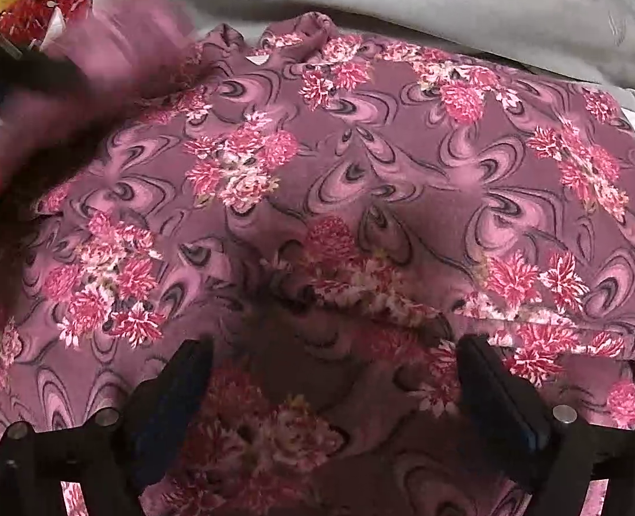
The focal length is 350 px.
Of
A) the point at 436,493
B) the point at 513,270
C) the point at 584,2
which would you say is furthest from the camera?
the point at 584,2

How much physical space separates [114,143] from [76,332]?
116 millimetres

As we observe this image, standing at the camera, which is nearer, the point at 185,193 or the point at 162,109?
the point at 185,193

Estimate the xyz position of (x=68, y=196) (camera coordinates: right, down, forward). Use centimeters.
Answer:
(-14.2, -3.3, 16.2)

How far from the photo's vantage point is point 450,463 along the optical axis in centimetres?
9.0

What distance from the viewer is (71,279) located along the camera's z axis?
0.435 ft

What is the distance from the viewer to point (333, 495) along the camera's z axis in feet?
0.288

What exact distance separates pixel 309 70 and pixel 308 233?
11.8 cm

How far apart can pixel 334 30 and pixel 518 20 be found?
135 mm

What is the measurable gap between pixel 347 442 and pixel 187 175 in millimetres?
135

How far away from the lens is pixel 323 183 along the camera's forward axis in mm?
149

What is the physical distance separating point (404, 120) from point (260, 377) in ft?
0.439

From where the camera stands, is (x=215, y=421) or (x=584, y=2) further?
(x=584, y=2)

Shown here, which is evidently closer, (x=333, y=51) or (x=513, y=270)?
(x=513, y=270)

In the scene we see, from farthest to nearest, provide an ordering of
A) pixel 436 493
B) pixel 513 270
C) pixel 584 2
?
pixel 584 2 > pixel 513 270 > pixel 436 493

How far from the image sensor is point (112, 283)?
13.1 cm

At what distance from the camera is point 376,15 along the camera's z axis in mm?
207

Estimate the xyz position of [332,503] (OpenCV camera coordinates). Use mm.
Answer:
(4, 73, 86)

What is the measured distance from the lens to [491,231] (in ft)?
0.411

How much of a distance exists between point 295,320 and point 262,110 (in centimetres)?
12.0

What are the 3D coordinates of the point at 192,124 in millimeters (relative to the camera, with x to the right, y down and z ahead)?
(-71, -74, 180)

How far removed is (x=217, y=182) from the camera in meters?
0.155

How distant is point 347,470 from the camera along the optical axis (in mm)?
92
